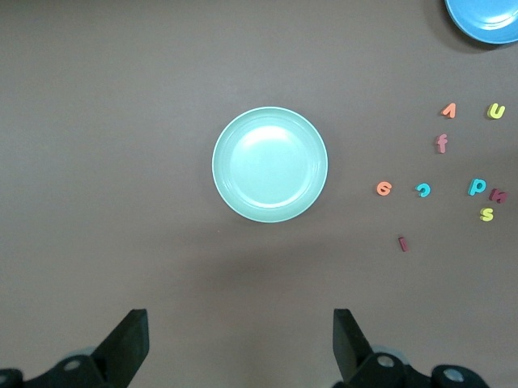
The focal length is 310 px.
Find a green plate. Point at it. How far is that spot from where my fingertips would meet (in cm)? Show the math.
Where the fingertips would meet: at (241, 316), depth ≈ 16.4 cm
Green plate: at (270, 155), depth ≈ 55.2 cm
Forward = object depth - fingertip depth = 55.2 - 16.4 = 38.8 cm
Right of the fingertips ≈ 2.7 cm
Down from the fingertips ≈ -13.6 cm
Straight-line distance = √(forward² + right² + down²) = √(38.8² + 2.7² + (-13.6)²) = 41.2 cm
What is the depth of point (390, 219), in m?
0.581
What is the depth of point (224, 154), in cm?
54.3
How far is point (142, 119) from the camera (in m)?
0.543
